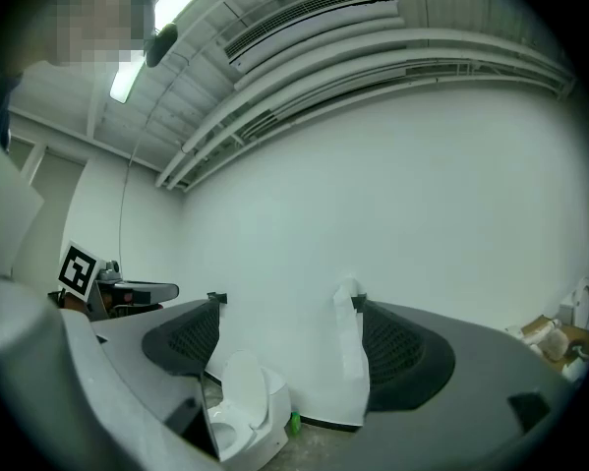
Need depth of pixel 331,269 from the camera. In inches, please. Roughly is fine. 34 in.
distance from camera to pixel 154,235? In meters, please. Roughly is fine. 1.50 m.
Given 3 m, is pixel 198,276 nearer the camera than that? Yes.
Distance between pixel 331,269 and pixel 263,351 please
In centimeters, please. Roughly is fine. 82 cm.
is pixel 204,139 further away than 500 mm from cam Yes.
